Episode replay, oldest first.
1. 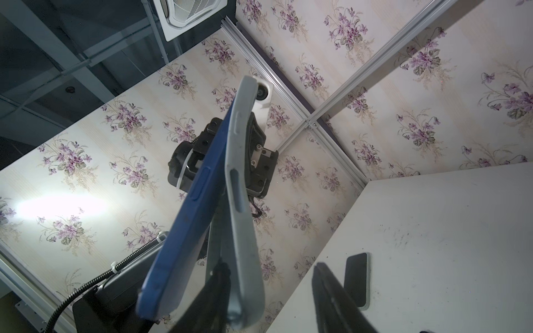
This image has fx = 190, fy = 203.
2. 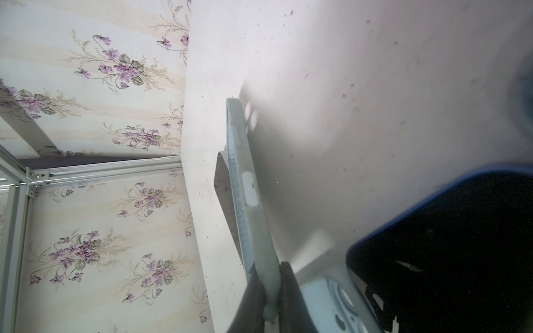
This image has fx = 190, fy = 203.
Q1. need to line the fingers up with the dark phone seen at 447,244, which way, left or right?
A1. right

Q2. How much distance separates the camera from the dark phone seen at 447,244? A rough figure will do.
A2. 2 in

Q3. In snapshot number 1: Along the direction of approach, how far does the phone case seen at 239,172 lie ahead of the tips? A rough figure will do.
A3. 1 in

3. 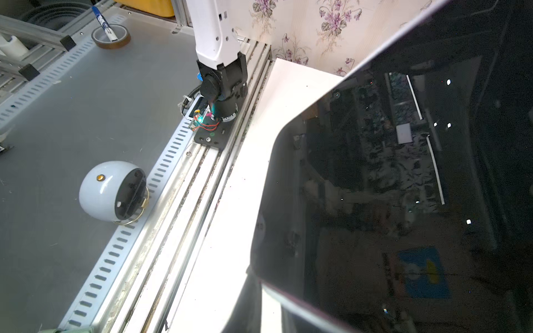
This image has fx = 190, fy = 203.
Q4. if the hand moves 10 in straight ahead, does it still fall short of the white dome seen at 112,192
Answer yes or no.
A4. no

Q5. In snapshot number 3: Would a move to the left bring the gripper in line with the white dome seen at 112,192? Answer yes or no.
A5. yes

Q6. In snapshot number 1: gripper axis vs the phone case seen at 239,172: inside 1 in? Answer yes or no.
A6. no

